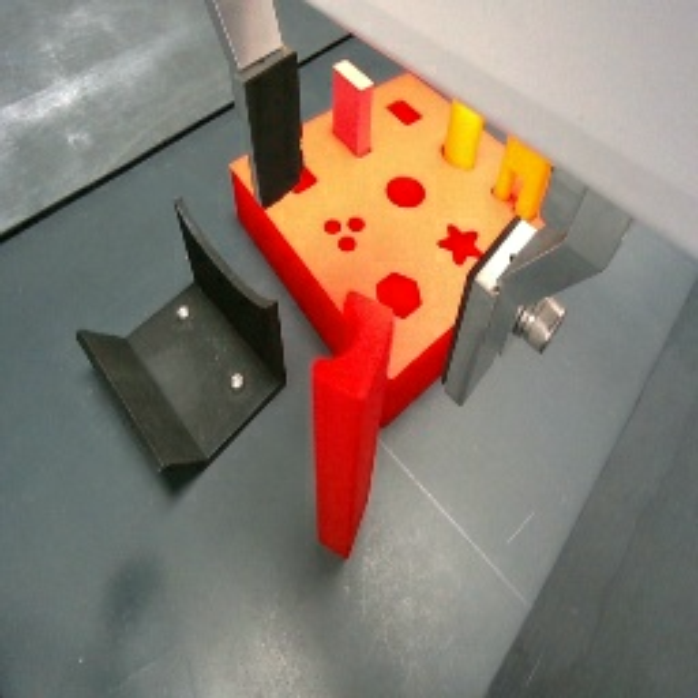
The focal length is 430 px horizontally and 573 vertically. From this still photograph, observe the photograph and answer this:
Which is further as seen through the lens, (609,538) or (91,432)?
(91,432)

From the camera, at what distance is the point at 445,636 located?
0.863ft

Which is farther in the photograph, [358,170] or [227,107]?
[227,107]

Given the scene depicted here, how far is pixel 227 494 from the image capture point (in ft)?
0.992

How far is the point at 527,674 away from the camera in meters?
0.236

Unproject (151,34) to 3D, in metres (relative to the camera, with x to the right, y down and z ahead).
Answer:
(-0.216, -0.270, 0.480)

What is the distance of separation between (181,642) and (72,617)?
0.233 feet

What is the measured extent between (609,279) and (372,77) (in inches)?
13.93

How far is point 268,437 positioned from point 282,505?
43 mm

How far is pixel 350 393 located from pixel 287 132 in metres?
0.075

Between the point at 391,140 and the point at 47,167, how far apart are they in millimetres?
349

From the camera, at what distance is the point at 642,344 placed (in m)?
0.371

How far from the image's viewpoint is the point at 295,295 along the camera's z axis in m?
0.380

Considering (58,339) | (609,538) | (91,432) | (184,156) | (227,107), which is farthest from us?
(227,107)

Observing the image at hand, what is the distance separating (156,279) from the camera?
15.57 inches

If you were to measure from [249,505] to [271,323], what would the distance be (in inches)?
3.85

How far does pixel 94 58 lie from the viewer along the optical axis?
0.451m

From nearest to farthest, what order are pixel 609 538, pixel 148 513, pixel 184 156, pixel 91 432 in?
pixel 609 538, pixel 148 513, pixel 91 432, pixel 184 156

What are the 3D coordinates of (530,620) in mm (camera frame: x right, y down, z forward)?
(116, 125, 258)

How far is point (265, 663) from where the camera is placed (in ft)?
0.835

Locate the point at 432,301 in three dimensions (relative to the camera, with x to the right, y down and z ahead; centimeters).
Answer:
(6.9, -2.7, 32.2)

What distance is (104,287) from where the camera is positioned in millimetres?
390

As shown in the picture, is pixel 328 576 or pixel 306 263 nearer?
pixel 328 576
